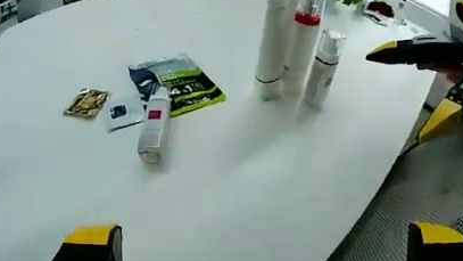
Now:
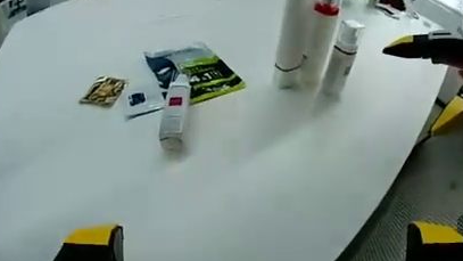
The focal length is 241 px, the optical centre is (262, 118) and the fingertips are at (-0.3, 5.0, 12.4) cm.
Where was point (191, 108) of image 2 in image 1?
[171, 121]
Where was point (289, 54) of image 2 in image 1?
[269, 65]
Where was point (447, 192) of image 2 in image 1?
[436, 198]
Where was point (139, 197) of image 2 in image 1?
[121, 209]
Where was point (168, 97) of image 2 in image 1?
[148, 110]
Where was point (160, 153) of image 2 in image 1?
[141, 166]
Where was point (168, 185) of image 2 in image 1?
[151, 196]
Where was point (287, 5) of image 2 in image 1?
[267, 16]
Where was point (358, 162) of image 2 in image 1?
[341, 172]
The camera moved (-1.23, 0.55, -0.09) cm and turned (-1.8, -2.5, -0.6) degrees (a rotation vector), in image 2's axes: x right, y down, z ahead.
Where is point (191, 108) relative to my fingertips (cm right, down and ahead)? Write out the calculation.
Match in image 1: (171, 121)
Lens distortion: small
Corrected for the turn = (171, 121) rotated by (1.8, 2.5, 0.6) degrees = (183, 113)
Parallax in x = 183 − 191 = -8 px, too small to triangulate
Estimated depth ≈ 30.8 cm
Right of the camera ≈ -9.3 cm
Down from the camera ≈ -1.4 cm
Offset = (right, down, depth) − fingertips = (-9.3, -1.4, 30.8) − (-0.3, 5.0, 12.4) = (-9.0, -6.4, 18.4) cm
Would the fingertips close on that exact spot? no
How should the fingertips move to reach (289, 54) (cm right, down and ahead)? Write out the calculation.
Match in image 1: (269, 65)
Lens distortion: small
Corrected for the turn = (269, 65) rotated by (1.8, 2.5, 0.6) degrees = (280, 57)
Parallax in x = 280 − 289 = -9 px, too small to triangulate
Estimated depth ≈ 33.0 cm
Right of the camera ≈ 3.8 cm
Down from the camera ≈ -9.1 cm
Offset = (right, down, depth) − fingertips = (3.8, -9.1, 33.0) − (-0.3, 5.0, 12.4) = (4.1, -14.1, 20.6) cm
Would the fingertips close on that exact spot? no
